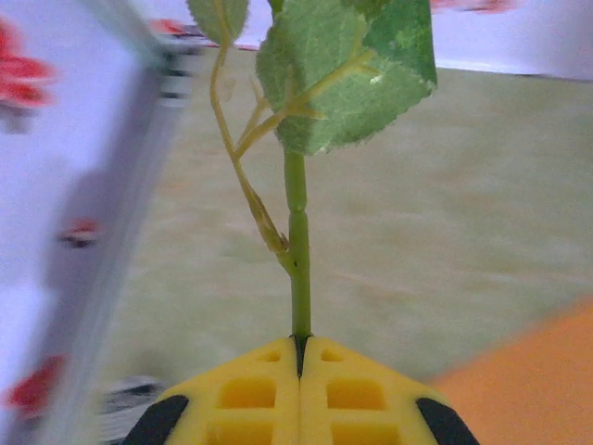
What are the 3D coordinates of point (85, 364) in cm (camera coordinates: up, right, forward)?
(-14.7, -21.8, 37.3)

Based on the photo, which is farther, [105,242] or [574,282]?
[105,242]

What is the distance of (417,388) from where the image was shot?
0.066m

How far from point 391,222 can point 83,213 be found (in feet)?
1.110

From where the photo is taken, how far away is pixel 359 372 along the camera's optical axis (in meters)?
0.073

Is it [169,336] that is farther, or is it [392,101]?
[169,336]

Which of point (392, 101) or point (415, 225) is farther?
point (415, 225)

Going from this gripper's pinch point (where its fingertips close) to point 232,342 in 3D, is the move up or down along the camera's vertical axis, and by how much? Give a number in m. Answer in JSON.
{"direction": "down", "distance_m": 0.081}

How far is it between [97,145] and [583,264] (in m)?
0.484

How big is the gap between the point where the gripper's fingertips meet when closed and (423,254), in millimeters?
244

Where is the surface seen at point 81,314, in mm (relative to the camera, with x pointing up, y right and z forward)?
(-102, -237, 397)

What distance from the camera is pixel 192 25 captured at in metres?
0.390

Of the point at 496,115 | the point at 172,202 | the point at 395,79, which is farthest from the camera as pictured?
the point at 172,202

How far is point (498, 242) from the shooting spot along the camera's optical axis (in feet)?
0.992

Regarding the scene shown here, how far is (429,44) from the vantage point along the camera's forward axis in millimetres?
68

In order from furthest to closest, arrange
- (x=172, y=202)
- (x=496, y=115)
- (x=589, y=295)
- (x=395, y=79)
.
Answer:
(x=172, y=202) > (x=496, y=115) > (x=589, y=295) > (x=395, y=79)

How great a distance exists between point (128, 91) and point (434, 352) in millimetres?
430

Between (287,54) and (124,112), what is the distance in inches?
16.77

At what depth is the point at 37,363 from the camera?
39.4 cm

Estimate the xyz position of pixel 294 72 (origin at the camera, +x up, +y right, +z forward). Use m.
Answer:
(0.029, 0.000, 0.070)

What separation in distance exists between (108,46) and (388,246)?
0.361 metres

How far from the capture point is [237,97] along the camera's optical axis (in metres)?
0.391

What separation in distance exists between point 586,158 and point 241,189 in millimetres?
306

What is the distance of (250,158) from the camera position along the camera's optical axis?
1.217 ft

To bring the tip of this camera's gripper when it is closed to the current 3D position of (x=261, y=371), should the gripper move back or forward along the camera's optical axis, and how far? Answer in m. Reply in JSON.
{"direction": "back", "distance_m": 0.022}

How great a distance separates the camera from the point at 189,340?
343 millimetres

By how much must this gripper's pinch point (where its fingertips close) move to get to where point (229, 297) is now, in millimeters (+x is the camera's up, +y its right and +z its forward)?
(-41, -65, 249)
